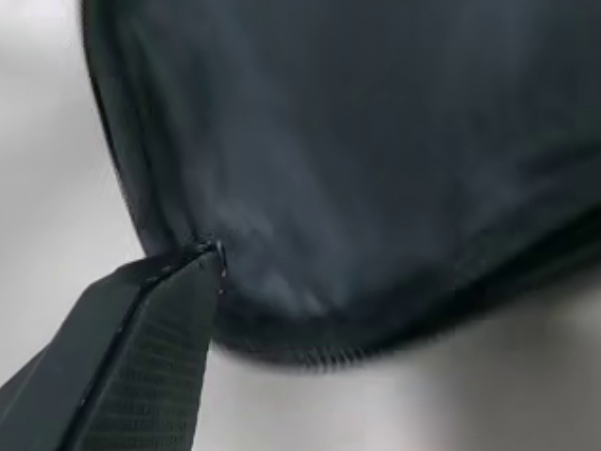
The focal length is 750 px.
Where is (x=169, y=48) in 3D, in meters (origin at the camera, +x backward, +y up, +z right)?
(-0.179, 0.042, -0.031)

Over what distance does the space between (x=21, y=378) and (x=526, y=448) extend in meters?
0.074

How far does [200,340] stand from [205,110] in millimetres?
78

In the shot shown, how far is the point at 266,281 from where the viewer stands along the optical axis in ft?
0.445

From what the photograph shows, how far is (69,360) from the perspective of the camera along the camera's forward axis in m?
0.072

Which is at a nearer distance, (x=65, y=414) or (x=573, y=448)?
(x=65, y=414)

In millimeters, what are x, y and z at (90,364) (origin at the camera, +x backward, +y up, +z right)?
(-71, -13, -19)

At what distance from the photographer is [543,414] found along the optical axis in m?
0.112

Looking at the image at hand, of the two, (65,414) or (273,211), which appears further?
(273,211)

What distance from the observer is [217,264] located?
10.5 centimetres

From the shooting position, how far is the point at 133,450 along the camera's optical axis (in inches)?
2.92

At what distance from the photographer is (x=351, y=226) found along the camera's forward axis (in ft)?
0.433

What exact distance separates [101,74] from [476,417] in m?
0.125

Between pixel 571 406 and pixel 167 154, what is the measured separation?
0.097m

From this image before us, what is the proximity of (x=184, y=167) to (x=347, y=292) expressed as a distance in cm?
5.1

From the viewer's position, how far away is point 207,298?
9.9 centimetres

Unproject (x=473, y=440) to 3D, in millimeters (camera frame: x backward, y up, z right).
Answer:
(-116, -34, 27)

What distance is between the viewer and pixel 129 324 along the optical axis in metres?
0.076

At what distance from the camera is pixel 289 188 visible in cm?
14.3
